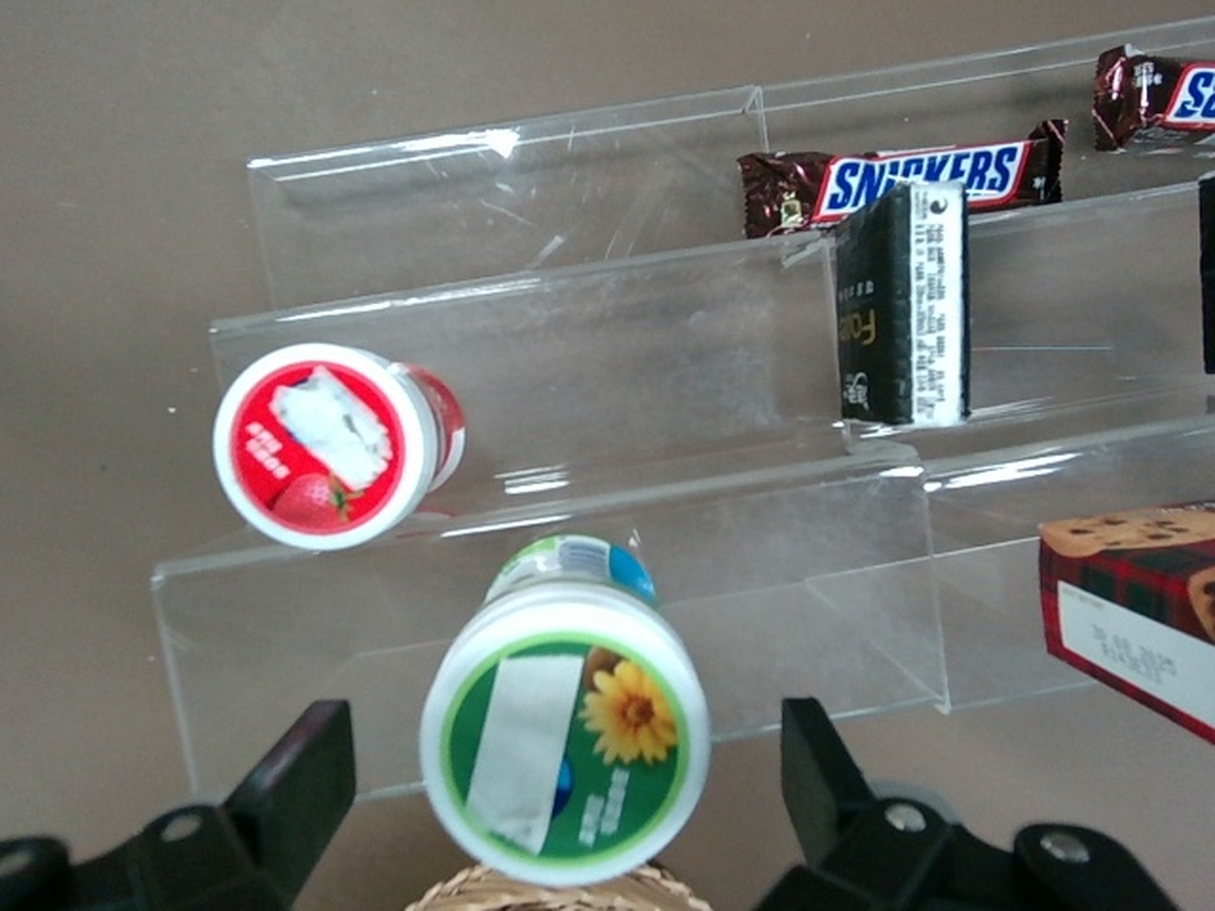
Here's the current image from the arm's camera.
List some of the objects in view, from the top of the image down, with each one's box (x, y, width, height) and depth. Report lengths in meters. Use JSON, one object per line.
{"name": "clear acrylic display shelf", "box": [247, 17, 968, 290], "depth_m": 0.356}
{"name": "brown snickers bar", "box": [1094, 46, 121, 108], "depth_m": 0.317}
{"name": "brown snickers bar", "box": [738, 120, 329, 117], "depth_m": 0.318}
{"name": "clear acrylic display shelf", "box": [154, 184, 1061, 611], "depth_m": 0.220}
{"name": "red plaid cookie box", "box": [1040, 501, 175, 241], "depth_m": 0.179}
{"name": "white green plastic jar", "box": [420, 535, 290, 351], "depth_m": 0.133}

